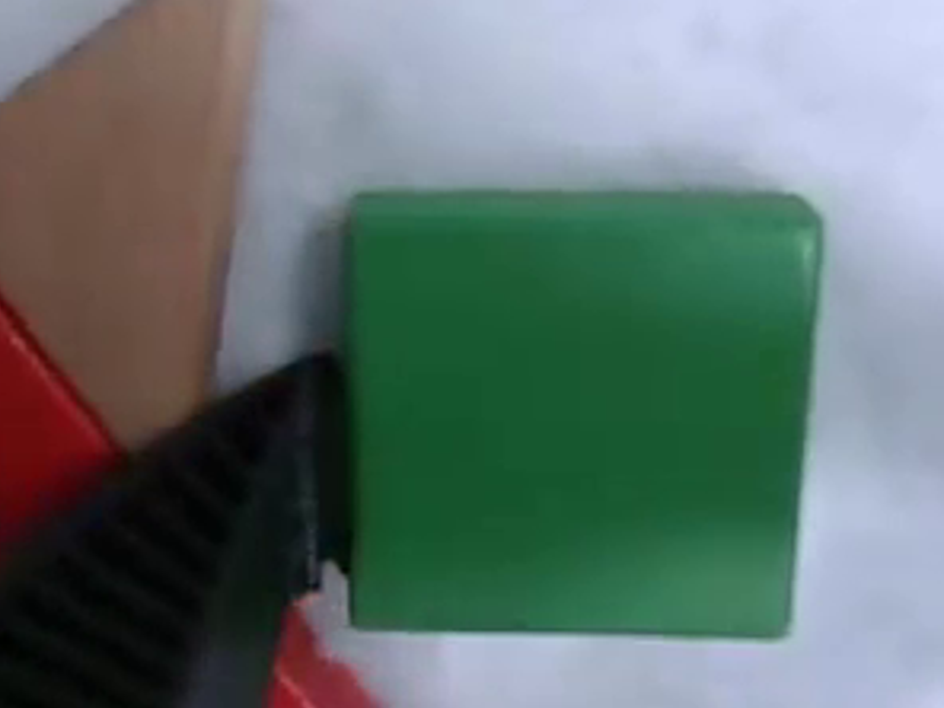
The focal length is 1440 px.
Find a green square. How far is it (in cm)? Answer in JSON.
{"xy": [572, 409], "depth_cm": 10.5}
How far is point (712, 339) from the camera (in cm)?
10.2
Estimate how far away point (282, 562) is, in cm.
10.9
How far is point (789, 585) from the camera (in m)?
0.107
